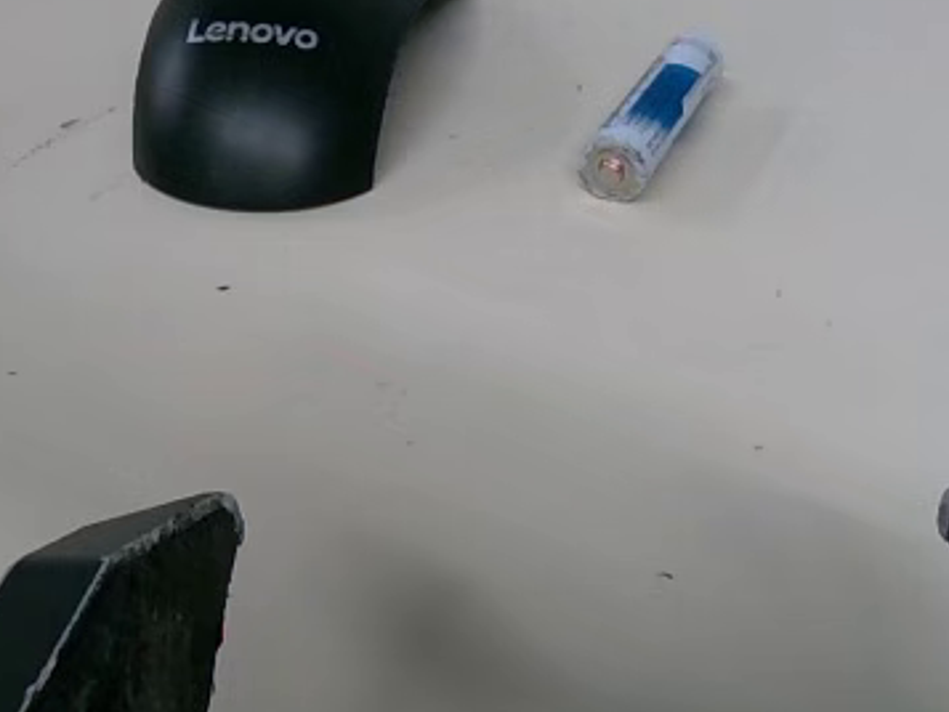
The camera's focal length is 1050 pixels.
Moving the battery at (x=631, y=147) which way, left or right, would make it more off-centre in the picture?
A) left
B) right
B) right

Which half of a non-mirrored copy of this photo contains the battery at (x=631, y=147), left or right?
A) right
B) left
A) right

